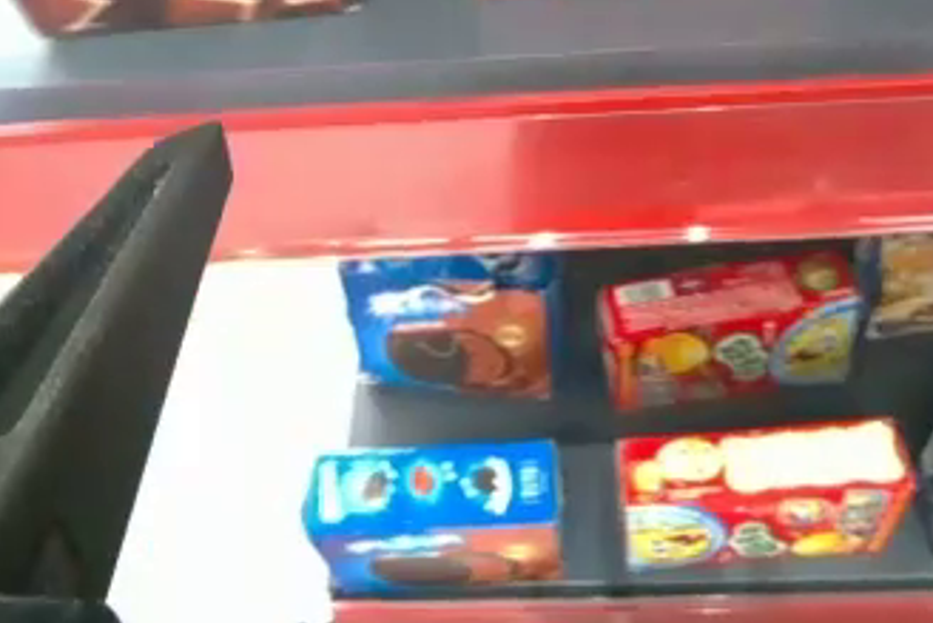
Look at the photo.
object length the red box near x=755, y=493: 14.5 centimeters
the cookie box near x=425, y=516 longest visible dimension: 13.0 centimeters
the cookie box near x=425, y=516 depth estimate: 47.5 centimeters
